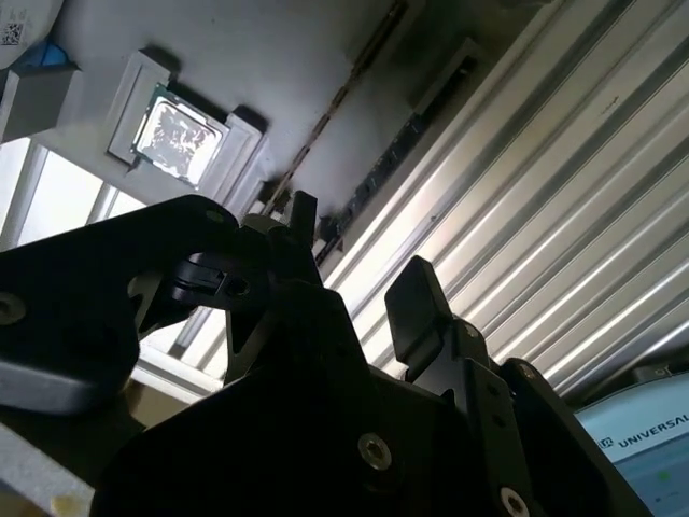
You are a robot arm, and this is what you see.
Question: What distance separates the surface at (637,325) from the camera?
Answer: About 27.3 cm.

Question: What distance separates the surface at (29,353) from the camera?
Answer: About 5.9 cm.

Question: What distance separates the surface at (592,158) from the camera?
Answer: About 22.1 cm.

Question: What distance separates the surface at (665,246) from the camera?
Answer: About 24.4 cm.

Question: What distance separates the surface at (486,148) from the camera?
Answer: About 21.9 cm.

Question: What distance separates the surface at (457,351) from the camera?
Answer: About 10.6 cm.

